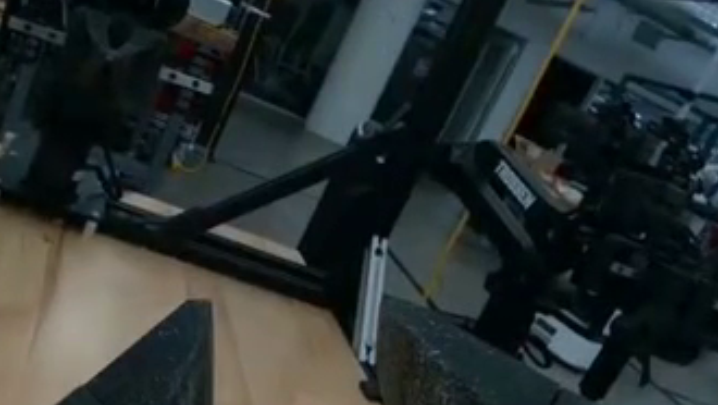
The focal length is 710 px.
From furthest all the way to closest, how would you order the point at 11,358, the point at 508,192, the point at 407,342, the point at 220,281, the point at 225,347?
the point at 508,192 → the point at 220,281 → the point at 225,347 → the point at 11,358 → the point at 407,342

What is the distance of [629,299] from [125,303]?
533 mm

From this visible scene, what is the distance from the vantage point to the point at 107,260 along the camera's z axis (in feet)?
2.277

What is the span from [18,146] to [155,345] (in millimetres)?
708

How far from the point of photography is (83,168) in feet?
2.445

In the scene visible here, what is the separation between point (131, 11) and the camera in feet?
1.881

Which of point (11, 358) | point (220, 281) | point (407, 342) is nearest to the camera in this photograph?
point (407, 342)

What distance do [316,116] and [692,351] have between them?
457.8 cm

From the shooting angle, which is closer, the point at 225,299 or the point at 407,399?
the point at 407,399

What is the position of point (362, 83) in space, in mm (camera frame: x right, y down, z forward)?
(0, -866, 5248)

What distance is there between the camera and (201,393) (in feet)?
0.289

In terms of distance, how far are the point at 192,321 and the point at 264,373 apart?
0.567m

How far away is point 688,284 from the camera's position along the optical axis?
2.669 ft

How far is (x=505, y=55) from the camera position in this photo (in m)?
5.175

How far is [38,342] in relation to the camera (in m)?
0.500

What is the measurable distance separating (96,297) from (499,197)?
22.93 inches

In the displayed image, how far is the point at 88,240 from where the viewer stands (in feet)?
2.335

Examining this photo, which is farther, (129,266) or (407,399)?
(129,266)

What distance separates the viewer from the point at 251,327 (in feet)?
2.353

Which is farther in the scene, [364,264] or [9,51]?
[364,264]

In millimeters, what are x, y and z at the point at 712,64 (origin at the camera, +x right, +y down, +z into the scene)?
(2490, -989, 5522)

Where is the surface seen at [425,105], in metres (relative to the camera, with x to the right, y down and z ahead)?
(0.072, -0.111, 0.833)

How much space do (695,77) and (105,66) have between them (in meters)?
5.685
